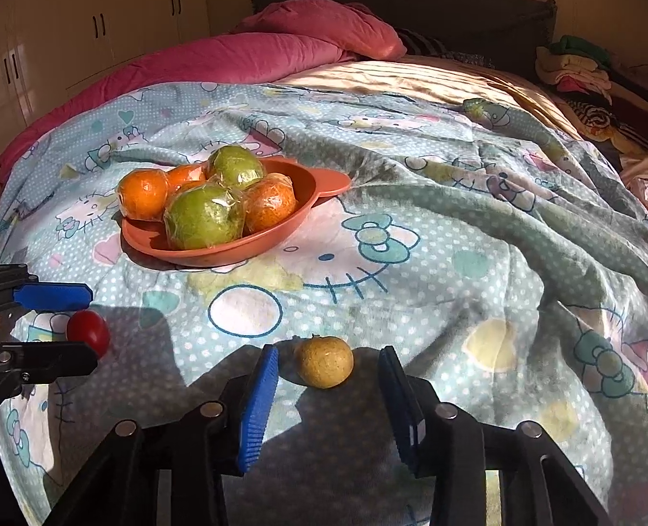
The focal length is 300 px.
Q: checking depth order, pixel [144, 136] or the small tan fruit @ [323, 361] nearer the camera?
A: The small tan fruit @ [323, 361]
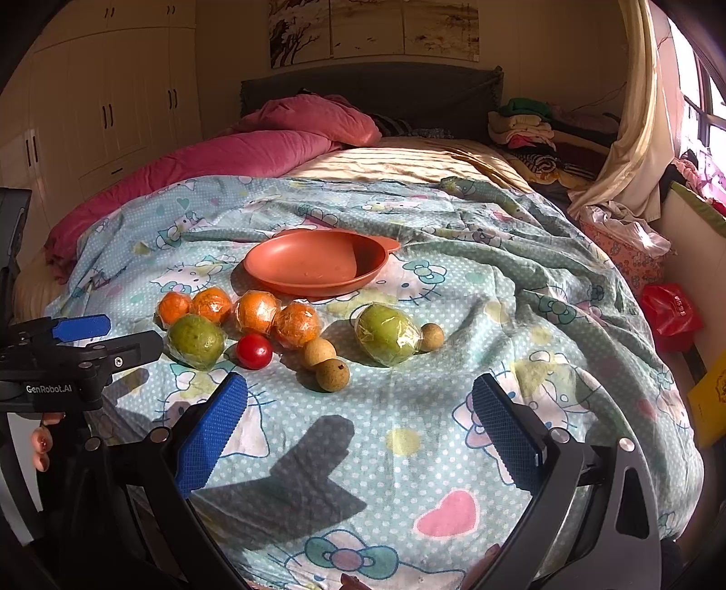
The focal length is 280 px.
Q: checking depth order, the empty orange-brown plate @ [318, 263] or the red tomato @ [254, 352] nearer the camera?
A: The red tomato
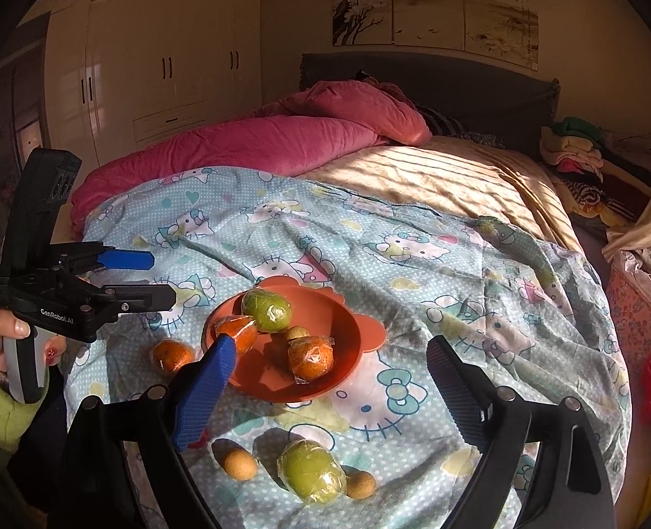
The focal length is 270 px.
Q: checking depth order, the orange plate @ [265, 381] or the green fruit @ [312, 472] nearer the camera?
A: The green fruit
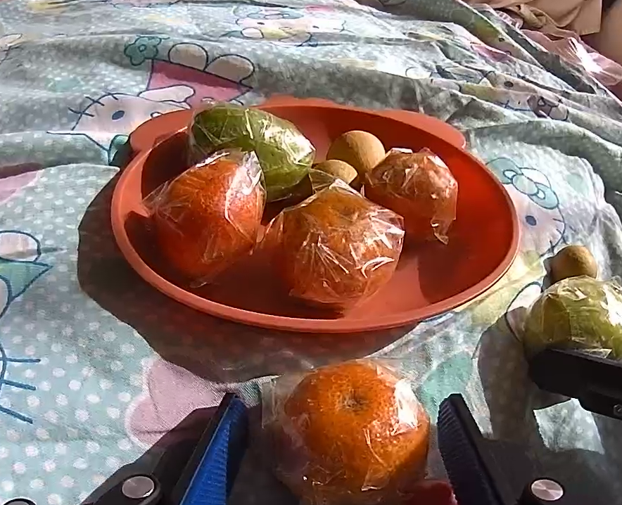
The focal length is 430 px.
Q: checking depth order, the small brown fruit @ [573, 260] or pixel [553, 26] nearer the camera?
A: The small brown fruit @ [573, 260]
